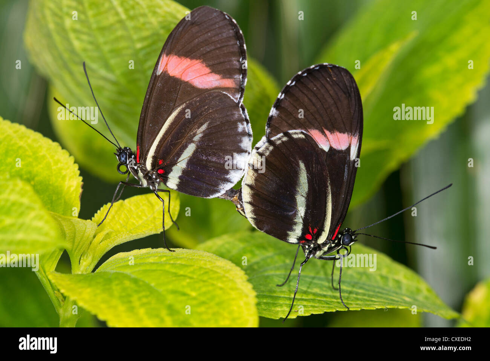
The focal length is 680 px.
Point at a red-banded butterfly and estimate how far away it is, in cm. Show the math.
Pixel: (307, 166)
Endpoints: (285, 317), (323, 63)
Size in pixels = sqrt((323 - 285)^2 + (317 - 63)^2) = 257 px
Physical size: about 5.5 cm
Distance = focal length * physical size / size in pixels = 680 * 5.5 / 257 = 14.6 cm
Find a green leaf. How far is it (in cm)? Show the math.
Pixel: (317, 278)
Endpoints: (197, 247), (456, 314)
Size in pixels = sqrt((456 - 197)^2 + (314 - 247)^2) = 268 px
Physical size: about 5.6 cm
Distance = focal length * physical size / size in pixels = 680 * 5.6 / 268 = 14.2 cm
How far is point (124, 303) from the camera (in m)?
0.11
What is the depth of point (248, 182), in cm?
14.7
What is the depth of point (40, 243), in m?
0.10
